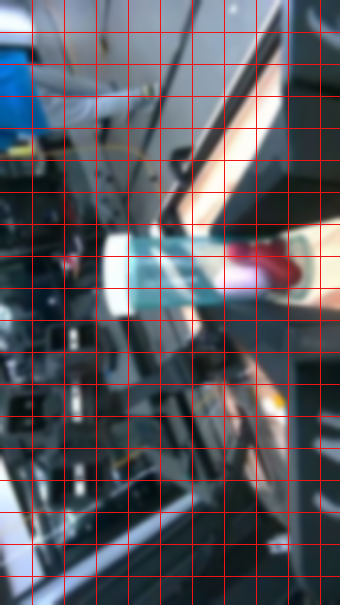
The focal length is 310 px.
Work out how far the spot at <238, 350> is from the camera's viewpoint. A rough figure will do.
69 cm

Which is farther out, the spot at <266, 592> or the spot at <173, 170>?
the spot at <266, 592>

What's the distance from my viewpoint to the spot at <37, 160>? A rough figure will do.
263 cm

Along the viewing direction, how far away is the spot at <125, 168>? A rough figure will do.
315 cm

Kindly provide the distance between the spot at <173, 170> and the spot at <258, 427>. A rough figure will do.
58 cm

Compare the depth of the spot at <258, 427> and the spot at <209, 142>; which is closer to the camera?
the spot at <209, 142>

